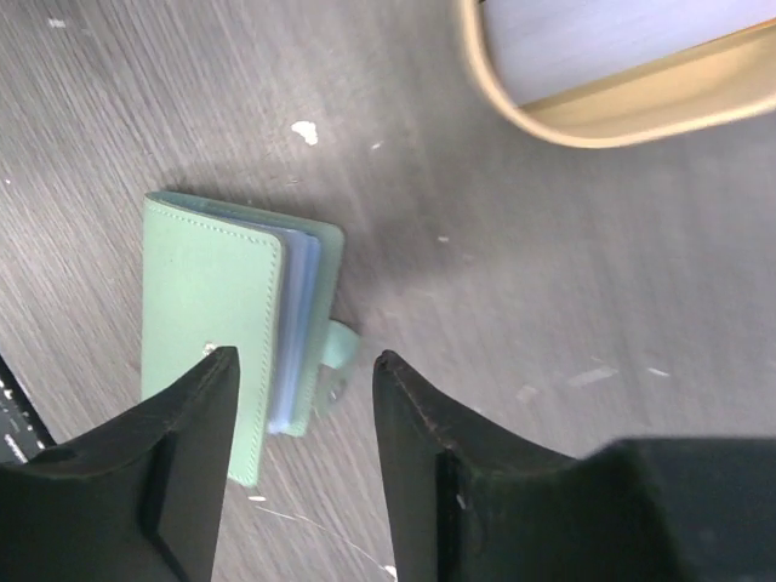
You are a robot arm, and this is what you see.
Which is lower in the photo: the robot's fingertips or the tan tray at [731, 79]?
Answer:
the robot's fingertips
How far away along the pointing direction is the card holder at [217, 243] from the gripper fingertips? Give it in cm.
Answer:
5.1 cm
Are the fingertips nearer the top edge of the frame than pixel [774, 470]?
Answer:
yes
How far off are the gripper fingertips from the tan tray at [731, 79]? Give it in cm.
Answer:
15.6 cm
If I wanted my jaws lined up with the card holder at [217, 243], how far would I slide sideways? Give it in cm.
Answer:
3.0 cm to the left
